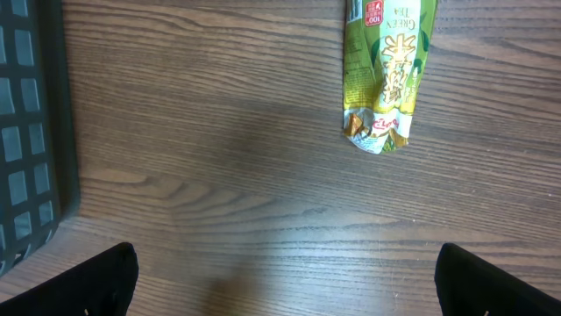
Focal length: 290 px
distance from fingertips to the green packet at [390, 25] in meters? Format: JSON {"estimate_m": 0.168}
